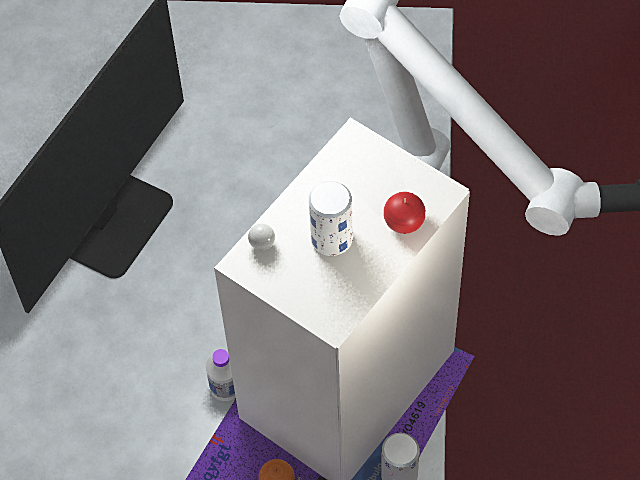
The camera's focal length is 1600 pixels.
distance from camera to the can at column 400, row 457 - 9.2 feet
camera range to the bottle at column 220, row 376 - 9.6 feet
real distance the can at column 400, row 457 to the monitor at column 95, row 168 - 2.6 feet
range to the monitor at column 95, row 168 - 9.9 feet
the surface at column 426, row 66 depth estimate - 8.9 feet
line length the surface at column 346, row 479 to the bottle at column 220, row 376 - 1.0 feet
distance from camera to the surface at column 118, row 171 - 10.2 feet
